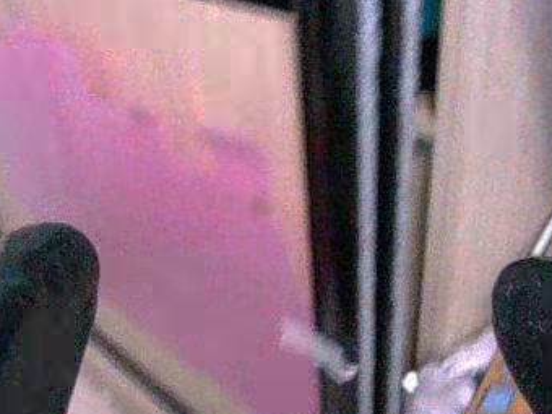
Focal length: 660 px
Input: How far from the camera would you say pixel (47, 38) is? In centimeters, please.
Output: 56.8 centimeters
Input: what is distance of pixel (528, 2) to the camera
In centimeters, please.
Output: 49.9 centimeters
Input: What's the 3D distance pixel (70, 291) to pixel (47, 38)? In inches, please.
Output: 21.0 inches
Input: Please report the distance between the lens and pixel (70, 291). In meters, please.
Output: 0.087 meters
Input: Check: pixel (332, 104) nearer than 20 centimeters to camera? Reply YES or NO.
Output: NO
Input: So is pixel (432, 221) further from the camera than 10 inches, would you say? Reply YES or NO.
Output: YES
